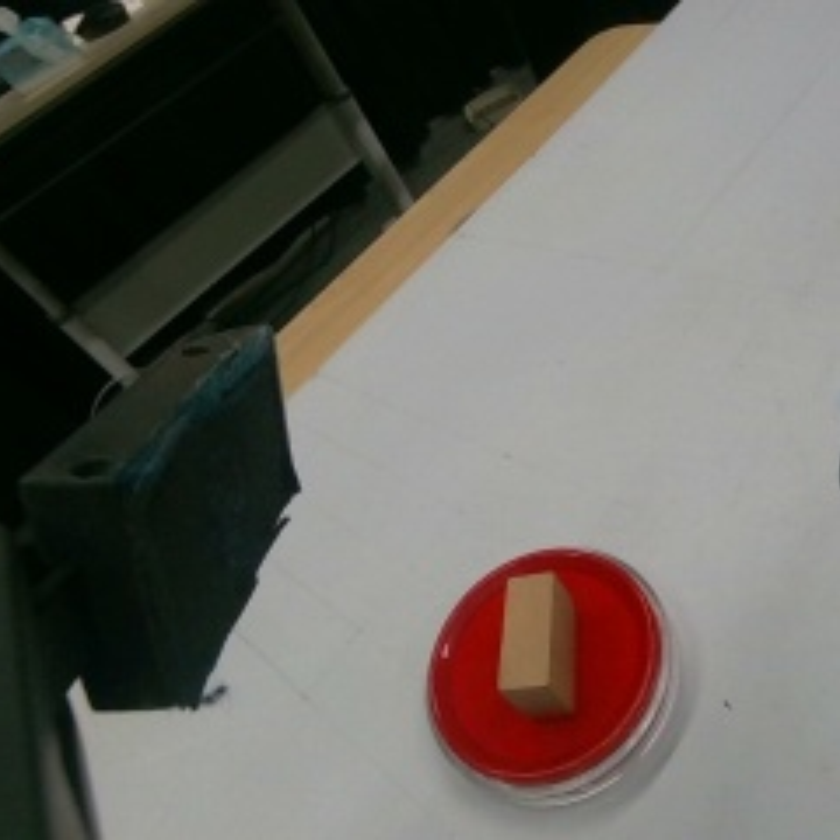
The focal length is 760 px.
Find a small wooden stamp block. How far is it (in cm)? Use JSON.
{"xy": [540, 642], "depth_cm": 21.1}
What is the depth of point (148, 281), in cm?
159.5
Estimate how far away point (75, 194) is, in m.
1.454
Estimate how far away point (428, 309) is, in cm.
41.4
